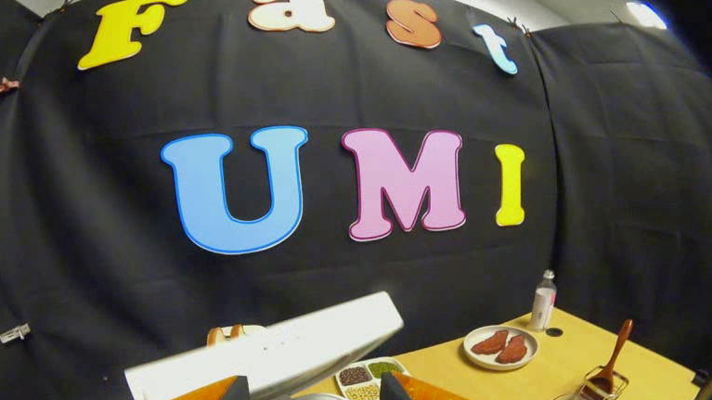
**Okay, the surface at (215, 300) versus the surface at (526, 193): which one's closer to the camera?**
The surface at (215, 300).

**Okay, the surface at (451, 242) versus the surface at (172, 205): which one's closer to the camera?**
The surface at (172, 205).

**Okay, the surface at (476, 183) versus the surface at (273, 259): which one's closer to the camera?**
The surface at (273, 259).

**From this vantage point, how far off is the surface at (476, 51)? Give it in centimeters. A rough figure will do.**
Around 89 cm.

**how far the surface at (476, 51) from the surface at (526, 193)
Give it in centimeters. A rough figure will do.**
Around 59 cm.

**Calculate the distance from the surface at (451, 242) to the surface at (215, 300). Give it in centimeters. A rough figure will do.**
Around 63 cm.

